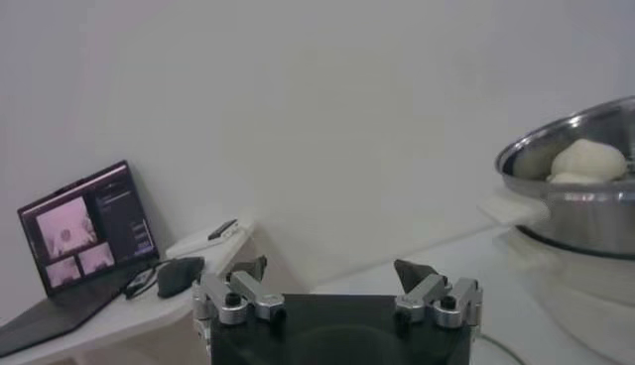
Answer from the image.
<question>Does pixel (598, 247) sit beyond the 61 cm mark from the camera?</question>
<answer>no</answer>
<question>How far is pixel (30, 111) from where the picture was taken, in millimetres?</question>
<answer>The distance from the camera to pixel (30, 111) is 791 mm.</answer>
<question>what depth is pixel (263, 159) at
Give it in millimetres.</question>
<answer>In this image, the depth of pixel (263, 159) is roughly 741 mm.</answer>
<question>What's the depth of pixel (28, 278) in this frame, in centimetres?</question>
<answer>From where the picture was taken, pixel (28, 278) is about 89.7 cm away.</answer>
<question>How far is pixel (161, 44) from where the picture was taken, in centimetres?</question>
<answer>Measured from the camera, pixel (161, 44) is 71.4 cm away.</answer>
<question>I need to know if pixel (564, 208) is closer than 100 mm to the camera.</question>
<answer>no</answer>
